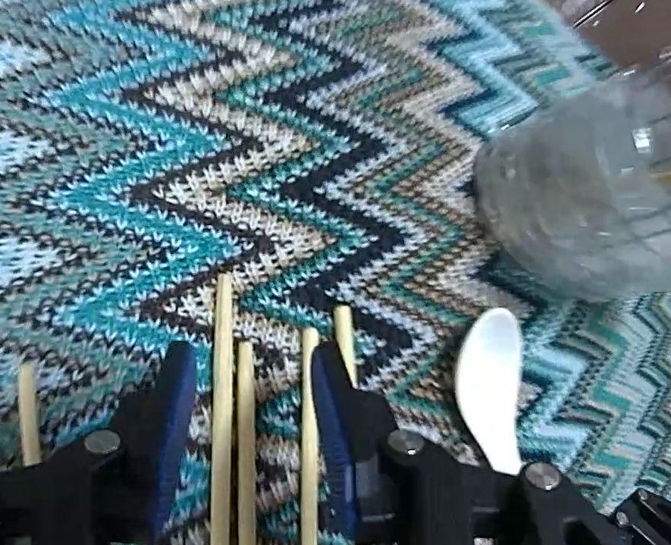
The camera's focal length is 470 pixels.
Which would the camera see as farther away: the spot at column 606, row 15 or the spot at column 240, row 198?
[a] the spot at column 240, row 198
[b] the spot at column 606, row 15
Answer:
b
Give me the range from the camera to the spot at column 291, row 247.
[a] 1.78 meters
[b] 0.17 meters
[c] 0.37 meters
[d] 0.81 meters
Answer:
b
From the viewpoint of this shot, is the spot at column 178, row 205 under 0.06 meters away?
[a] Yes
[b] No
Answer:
b
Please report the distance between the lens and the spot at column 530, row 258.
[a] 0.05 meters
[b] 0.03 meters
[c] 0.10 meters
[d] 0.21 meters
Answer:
d
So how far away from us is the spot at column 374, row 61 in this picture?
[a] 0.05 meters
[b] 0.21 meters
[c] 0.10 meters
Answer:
b
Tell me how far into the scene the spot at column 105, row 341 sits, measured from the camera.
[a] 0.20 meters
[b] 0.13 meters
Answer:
b
